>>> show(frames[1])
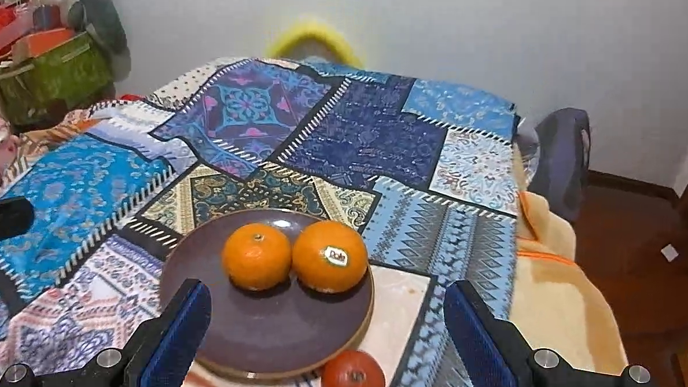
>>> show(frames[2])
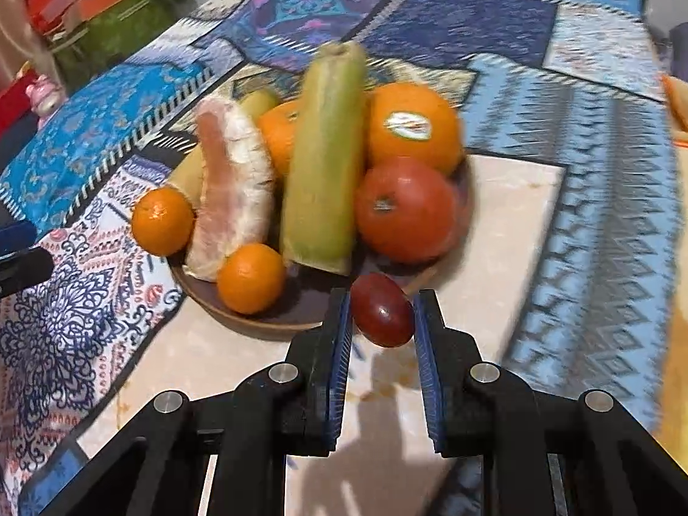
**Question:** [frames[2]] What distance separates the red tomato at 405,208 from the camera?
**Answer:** ~15.8 cm.

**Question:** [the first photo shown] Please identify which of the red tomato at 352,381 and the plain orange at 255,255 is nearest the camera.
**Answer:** The red tomato.

